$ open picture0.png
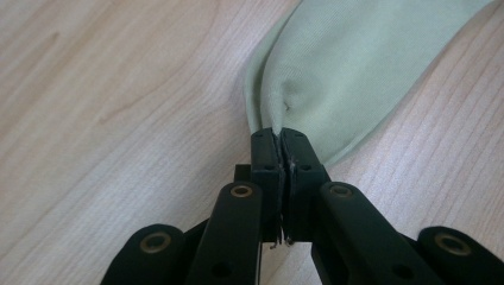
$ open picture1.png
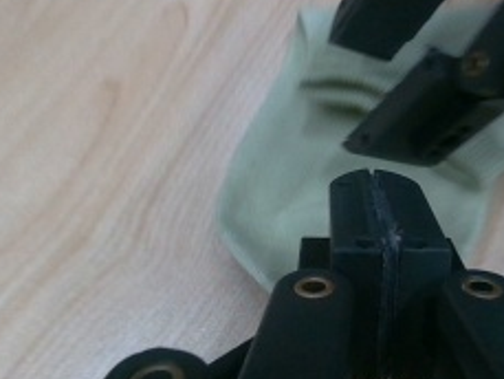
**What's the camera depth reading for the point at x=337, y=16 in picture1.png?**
14.2 centimetres

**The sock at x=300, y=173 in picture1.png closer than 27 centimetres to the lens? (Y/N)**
Y

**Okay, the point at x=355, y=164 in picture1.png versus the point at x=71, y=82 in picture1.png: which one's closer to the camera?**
the point at x=355, y=164 in picture1.png

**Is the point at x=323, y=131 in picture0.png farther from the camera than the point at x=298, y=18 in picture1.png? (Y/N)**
N

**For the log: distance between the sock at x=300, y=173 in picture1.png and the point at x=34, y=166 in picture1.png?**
9.4 centimetres

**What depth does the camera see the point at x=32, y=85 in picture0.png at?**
14.4 centimetres

